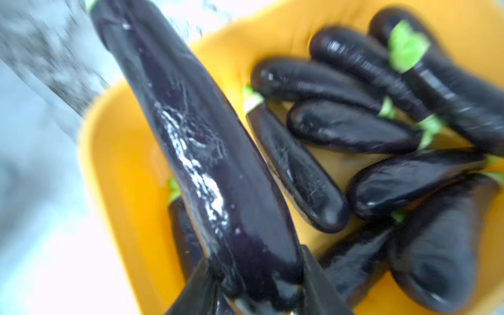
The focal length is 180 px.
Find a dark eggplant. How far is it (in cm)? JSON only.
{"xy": [401, 178], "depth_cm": 15.1}
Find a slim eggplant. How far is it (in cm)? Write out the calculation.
Pixel: (338, 127)
Endpoints: (287, 115), (424, 146)
Span in pixels = √((424 − 287)² + (146 − 115)²) = 140 px
Actual span ≈ 13.5 cm
Distance = focal length × actual span ÷ span in pixels = 180 × 13.5 ÷ 140 = 17.4 cm
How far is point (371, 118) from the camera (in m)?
0.166
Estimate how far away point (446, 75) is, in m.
0.153
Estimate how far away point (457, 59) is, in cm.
16.5
